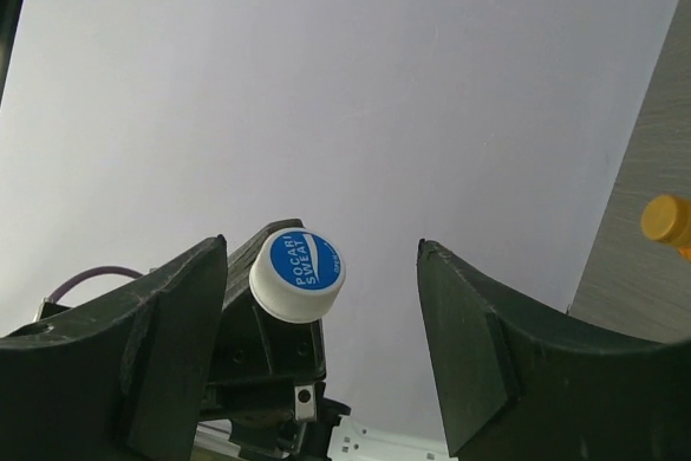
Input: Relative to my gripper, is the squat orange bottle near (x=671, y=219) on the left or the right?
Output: Right.
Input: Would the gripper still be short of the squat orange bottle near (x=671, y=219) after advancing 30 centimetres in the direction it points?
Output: no
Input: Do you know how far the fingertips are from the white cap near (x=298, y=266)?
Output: Roughly 9 millimetres.
